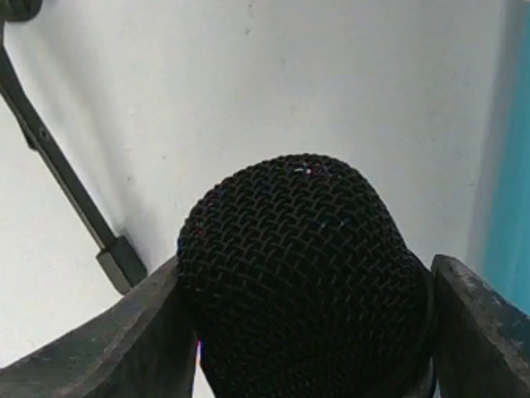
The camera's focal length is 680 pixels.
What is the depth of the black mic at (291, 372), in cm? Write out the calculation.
True span ≈ 4.2 cm
Opposite edges: (209, 384), (430, 353)
Span in the image = √((430 − 209)² + (384 − 353)²) = 223 px
Depth = focal length × true span / span in the image = 680 × 4.2 / 223 = 12.8 cm
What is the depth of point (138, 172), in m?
0.26
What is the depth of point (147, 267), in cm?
26.7
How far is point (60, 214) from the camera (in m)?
0.27
